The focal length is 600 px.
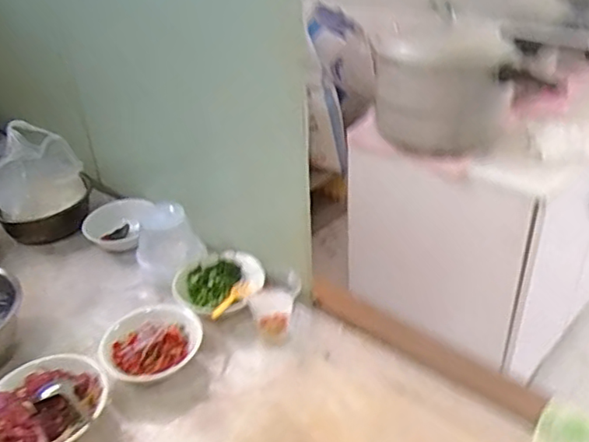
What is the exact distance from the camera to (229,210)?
3.955ft

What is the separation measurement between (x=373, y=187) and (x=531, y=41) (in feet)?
1.496

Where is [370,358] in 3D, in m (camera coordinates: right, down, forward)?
(0.107, 0.193, 0.838)

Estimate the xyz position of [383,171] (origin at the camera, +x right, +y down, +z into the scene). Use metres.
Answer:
(0.207, -0.114, 1.382)

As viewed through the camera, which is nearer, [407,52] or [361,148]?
[407,52]

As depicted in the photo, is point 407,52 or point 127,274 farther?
point 407,52

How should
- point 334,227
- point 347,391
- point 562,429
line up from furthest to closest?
point 334,227 → point 347,391 → point 562,429

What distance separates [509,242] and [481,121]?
0.255 m

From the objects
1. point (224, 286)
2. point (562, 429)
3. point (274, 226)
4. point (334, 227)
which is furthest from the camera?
point (334, 227)

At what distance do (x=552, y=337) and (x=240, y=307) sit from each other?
103.2 cm

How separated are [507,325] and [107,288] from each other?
0.822m

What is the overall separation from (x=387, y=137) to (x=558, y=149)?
35.7 cm

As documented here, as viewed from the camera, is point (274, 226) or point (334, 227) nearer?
point (274, 226)

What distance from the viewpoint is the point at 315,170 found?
210.5cm

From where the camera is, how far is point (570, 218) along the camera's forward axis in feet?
4.452

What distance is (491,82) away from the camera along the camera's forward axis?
118.7 cm

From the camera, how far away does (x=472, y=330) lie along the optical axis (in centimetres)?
132.5

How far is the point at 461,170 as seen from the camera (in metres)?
1.253

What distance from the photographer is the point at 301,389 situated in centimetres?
80.1

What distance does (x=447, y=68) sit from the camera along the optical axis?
1.203 metres

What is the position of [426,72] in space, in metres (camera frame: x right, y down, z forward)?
(0.268, -0.301, 1.216)

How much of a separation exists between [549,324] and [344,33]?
1107mm

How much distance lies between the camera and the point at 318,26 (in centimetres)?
195.0
